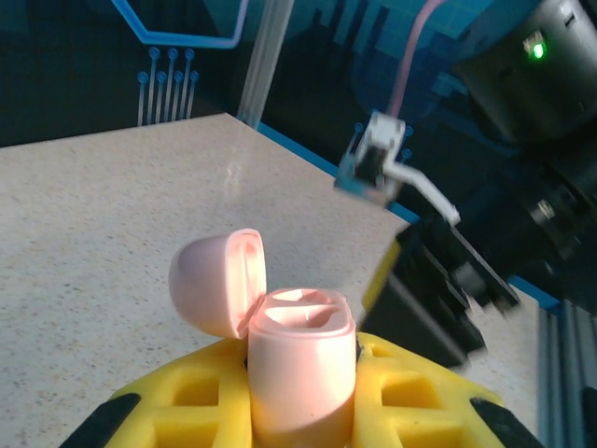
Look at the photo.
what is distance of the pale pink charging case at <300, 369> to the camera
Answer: 6 cm.
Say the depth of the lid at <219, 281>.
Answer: 7 cm.
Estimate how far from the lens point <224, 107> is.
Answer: 79 cm.
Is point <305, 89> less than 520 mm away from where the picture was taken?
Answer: Nope.
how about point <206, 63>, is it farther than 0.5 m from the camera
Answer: Yep.
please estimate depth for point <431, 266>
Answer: 18 cm.
